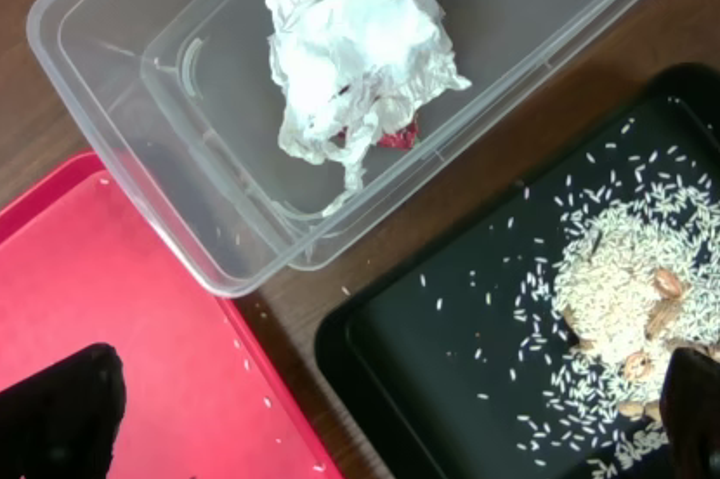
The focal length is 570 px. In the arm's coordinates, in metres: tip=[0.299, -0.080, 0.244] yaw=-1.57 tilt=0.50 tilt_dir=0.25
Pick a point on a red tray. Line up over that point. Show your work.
Red tray: at (63, 278)
Spot straight below the gripper: (449, 245)
Offset right in the image: about -0.265 m
Offset up in the image: about -0.028 m
Image right, in the arm's axes = (cos(yaw), sin(yaw)) = (cos(-1.57), sin(-1.57)) = (0.001, -1.000)
Image up, in the arm's axes = (-sin(yaw), cos(yaw)) = (1.000, 0.001)
Move = offset right * image right + offset up * image up = -0.265 * (0.001, -1.000) + (-0.028) * (1.000, 0.001) = (-0.028, 0.265) m
New position = tip + move = (0.299, -0.080) + (-0.028, 0.265) = (0.271, 0.185) m
Distance to move = sqrt((-0.028)^2 + 0.265^2) = 0.266 m
Lined up before the move (within 0.02 m)? 0.266 >= 0.02, so no
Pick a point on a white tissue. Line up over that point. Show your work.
White tissue: at (360, 40)
Spot straight below the gripper: (449, 245)
Offset right in the image: about -0.047 m
Offset up in the image: about 0.115 m
Image right, in the arm's axes = (cos(yaw), sin(yaw)) = (cos(-1.57), sin(-1.57)) = (0.001, -1.000)
Image up, in the arm's axes = (-sin(yaw), cos(yaw)) = (1.000, 0.001)
Move = offset right * image right + offset up * image up = -0.047 * (0.001, -1.000) + 0.115 * (1.000, 0.001) = (0.115, 0.047) m
New position = tip + move = (0.299, -0.080) + (0.115, 0.047) = (0.414, -0.033) m
Distance to move = sqrt(0.115^2 + 0.047^2) = 0.124 m
Lined up before the move (within 0.02 m)? 0.124 >= 0.02, so no
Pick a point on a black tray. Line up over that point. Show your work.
Black tray: at (406, 377)
Spot straight below the gripper: (449, 245)
Offset right in the image: about -0.026 m
Offset up in the image: about -0.083 m
Image right, in the arm's axes = (cos(yaw), sin(yaw)) = (cos(-1.57), sin(-1.57)) = (0.001, -1.000)
Image up, in the arm's axes = (-sin(yaw), cos(yaw)) = (1.000, 0.001)
Move = offset right * image right + offset up * image up = -0.026 * (0.001, -1.000) + (-0.083) * (1.000, 0.001) = (-0.083, 0.026) m
New position = tip + move = (0.299, -0.080) + (-0.083, 0.026) = (0.216, -0.054) m
Distance to move = sqrt((-0.083)^2 + 0.026^2) = 0.087 m
Lined up before the move (within 0.02 m)? 0.087 >= 0.02, so no
